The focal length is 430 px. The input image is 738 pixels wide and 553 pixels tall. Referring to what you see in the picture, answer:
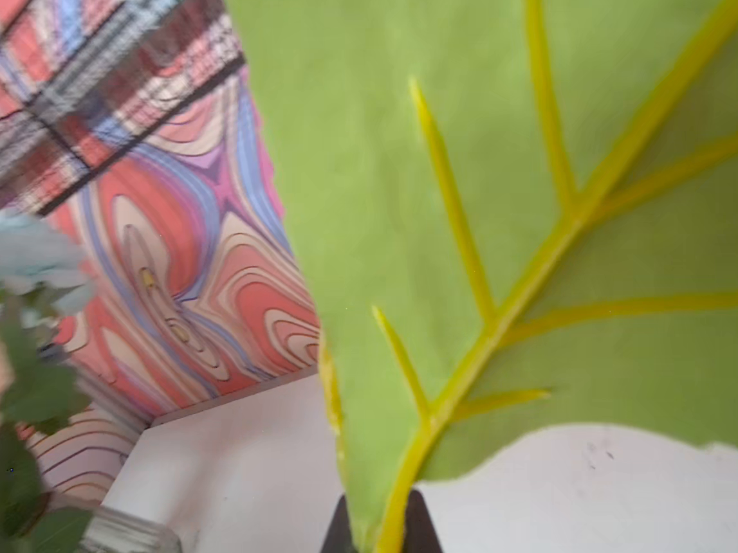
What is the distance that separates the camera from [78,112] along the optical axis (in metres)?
0.496

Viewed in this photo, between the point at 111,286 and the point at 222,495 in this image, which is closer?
the point at 222,495

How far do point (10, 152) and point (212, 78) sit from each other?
0.291 metres

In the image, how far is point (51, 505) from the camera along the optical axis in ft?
0.824

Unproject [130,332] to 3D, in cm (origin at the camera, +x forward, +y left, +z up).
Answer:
(76.0, 41.0, -8.9)

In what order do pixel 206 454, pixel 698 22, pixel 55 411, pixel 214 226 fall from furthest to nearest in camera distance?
1. pixel 206 454
2. pixel 214 226
3. pixel 55 411
4. pixel 698 22

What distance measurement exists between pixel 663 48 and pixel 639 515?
35.7cm

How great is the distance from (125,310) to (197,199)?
0.926 ft

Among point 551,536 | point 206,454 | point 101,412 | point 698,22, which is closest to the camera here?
point 698,22

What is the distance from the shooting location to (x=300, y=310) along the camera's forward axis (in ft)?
2.127

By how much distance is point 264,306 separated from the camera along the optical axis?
65.9 cm

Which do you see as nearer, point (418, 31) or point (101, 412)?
point (418, 31)

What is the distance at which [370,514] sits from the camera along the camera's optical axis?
73 mm

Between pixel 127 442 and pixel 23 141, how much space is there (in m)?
0.595

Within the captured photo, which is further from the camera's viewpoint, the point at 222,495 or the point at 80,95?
the point at 222,495

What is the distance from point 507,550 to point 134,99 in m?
0.565

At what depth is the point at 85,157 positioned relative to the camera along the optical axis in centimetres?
55.9

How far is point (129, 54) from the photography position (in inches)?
17.18

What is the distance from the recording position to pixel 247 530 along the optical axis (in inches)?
20.47

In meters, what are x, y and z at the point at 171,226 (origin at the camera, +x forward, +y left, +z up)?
(0.605, 0.272, 0.066)

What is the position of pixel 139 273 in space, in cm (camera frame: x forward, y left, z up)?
(67.2, 34.9, 0.5)

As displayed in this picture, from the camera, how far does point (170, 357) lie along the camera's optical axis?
2.556ft

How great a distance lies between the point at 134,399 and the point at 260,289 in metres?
0.444
